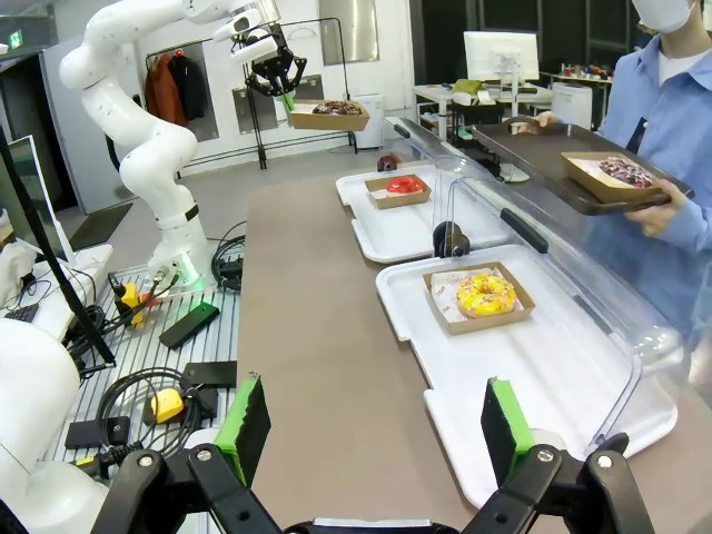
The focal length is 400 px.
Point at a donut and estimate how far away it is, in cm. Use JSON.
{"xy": [485, 295], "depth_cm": 60.1}
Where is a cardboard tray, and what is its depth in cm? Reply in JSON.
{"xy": [376, 184], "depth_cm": 104.3}
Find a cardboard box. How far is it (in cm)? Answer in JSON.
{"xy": [303, 119], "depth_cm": 70.1}
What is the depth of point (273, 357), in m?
0.59
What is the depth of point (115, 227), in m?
3.19
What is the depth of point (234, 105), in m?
3.83
